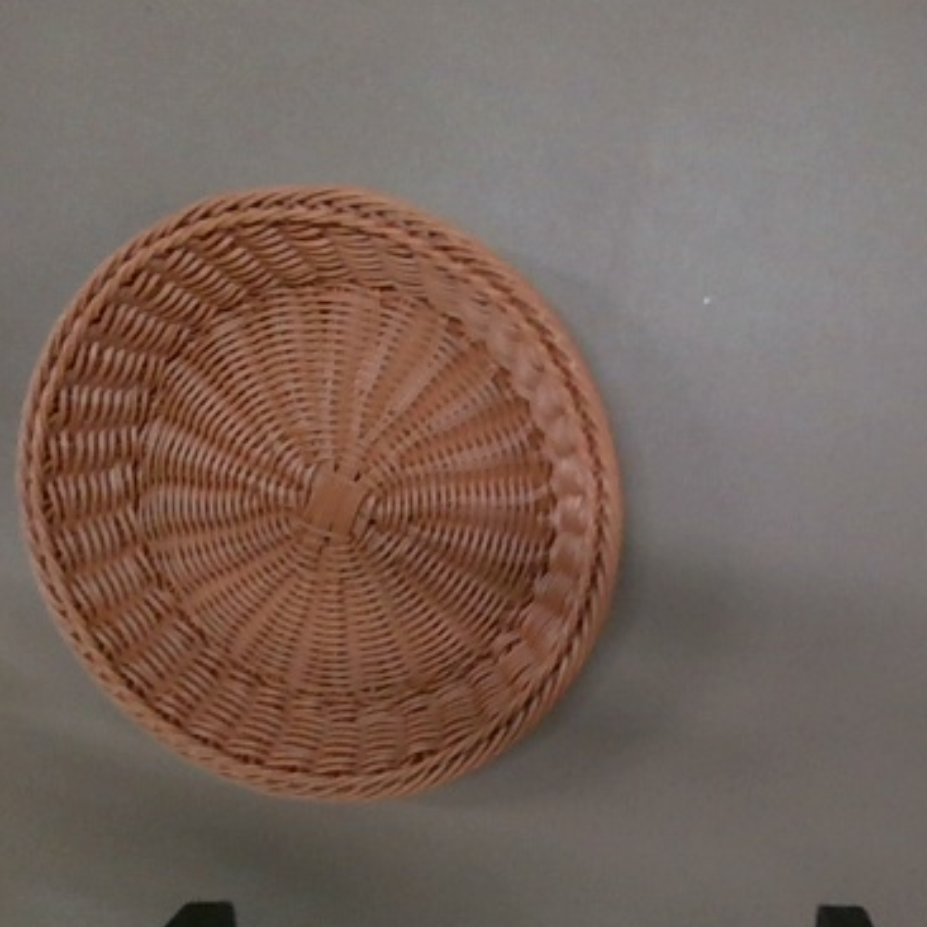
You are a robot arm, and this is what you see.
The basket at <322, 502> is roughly 11 inches across.
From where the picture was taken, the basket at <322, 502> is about 20 inches away.
